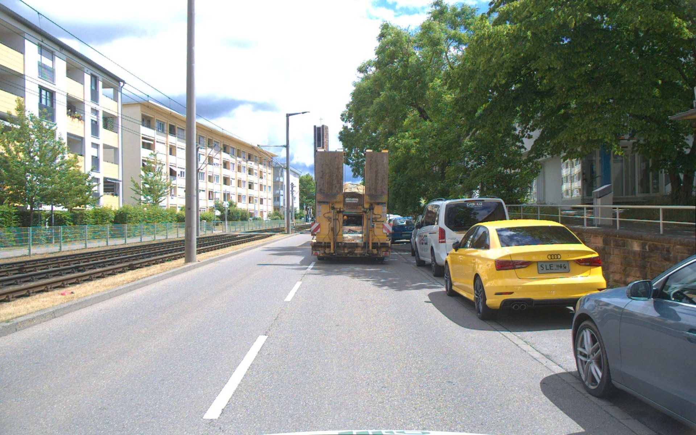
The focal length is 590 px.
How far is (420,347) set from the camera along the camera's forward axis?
6.92 meters

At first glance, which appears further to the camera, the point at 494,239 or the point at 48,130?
the point at 48,130

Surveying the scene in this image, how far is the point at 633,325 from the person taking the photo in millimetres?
4431

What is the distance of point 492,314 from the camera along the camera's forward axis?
337 inches

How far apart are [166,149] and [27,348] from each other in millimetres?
74550

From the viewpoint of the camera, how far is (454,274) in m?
11.0

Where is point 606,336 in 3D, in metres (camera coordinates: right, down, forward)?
(2.13, 0.99, 4.93)

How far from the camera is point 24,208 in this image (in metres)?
38.3

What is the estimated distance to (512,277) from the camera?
8.10 m

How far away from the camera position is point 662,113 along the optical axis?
1565 centimetres

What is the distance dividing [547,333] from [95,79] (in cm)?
5004

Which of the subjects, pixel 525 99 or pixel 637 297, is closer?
pixel 637 297

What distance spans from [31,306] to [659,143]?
642 inches

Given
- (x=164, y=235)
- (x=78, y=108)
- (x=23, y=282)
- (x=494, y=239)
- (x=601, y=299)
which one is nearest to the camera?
(x=601, y=299)

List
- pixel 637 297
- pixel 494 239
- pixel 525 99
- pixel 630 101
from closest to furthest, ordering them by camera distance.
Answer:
pixel 637 297 < pixel 494 239 < pixel 630 101 < pixel 525 99

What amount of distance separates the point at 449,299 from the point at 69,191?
2965 centimetres

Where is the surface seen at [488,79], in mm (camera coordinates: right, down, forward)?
(4460, -4255, 19419)

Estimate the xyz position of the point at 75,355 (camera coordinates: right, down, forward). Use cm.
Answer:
(-304, 148, 640)

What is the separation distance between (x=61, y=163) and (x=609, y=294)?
119ft

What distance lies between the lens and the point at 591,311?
203 inches

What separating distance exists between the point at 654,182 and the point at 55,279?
89.1 ft

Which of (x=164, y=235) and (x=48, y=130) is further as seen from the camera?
(x=164, y=235)

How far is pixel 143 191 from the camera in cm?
7016
